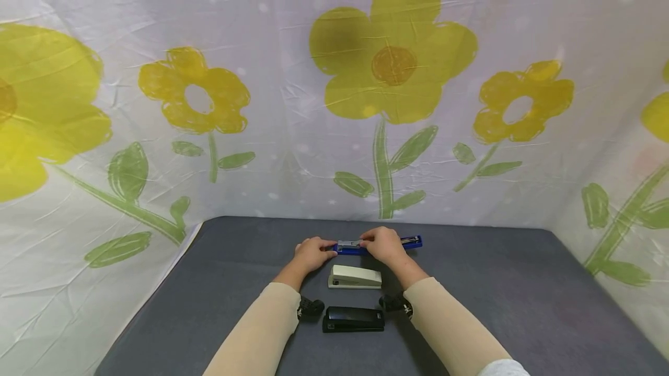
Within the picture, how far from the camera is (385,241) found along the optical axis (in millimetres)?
543

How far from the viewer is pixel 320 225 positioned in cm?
73.6

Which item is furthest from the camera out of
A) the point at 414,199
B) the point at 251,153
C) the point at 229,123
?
the point at 414,199

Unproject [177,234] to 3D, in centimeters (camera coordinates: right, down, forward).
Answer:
(-40.0, 12.5, 62.1)

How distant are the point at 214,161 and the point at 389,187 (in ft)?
1.412

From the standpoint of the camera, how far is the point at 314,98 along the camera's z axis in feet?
1.533

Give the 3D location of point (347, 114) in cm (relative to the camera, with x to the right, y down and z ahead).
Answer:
(1.4, -15.9, 49.0)

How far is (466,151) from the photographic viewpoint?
56.4 cm

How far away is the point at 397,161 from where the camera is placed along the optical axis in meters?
0.584

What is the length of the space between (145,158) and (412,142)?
0.532m

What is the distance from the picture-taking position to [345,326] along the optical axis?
49.9 cm

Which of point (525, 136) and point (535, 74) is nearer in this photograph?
point (535, 74)

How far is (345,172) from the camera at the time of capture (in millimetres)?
606

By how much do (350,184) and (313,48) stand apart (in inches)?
13.26

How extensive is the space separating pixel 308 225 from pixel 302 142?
0.299 metres

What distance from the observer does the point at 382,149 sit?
55.2 centimetres

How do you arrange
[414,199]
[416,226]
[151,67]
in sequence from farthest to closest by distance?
[416,226]
[414,199]
[151,67]

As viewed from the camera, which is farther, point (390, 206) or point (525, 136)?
point (390, 206)

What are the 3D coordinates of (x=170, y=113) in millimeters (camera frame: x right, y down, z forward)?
(-322, -158, 478)

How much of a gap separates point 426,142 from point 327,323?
0.466m

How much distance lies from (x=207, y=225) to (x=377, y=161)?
0.524m

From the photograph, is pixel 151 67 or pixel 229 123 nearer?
pixel 151 67

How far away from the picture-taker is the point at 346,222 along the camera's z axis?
75.7 cm
